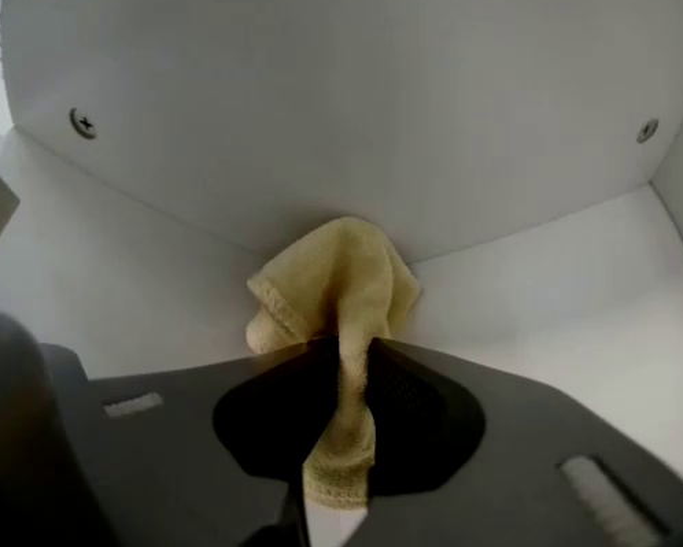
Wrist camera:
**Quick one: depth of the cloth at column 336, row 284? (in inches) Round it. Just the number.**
4

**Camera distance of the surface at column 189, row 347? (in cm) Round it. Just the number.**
9

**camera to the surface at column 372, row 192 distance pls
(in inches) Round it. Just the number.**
3

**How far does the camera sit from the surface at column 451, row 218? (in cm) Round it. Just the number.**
9

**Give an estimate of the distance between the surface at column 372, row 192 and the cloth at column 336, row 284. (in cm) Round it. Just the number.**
5

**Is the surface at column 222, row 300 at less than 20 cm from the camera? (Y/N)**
Y

